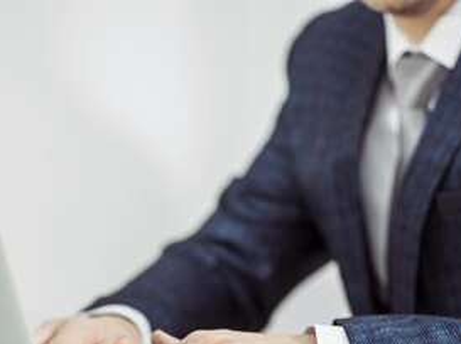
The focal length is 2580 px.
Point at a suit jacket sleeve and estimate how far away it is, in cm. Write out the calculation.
Position in the image: (237, 248)
Edge pixels: (166, 329), (301, 36)
Span in the image = √((301 − 166)² + (329 − 36)²) = 323 px
Real span ≈ 32.4 cm
Depth = focal length × real span ÷ span in the image = 2580 × 32.4 ÷ 323 = 258.8 cm
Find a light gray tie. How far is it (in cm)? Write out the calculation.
Position in the image: (414, 103)
Edge pixels: (394, 199), (423, 54)
Span in the image = √((423 − 394)² + (199 − 54)²) = 148 px
Real span ≈ 13.8 cm
Depth = focal length × real span ÷ span in the image = 2580 × 13.8 ÷ 148 = 240.6 cm
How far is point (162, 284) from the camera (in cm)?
247.0
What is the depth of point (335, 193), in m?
2.460
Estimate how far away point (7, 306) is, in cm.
163.3
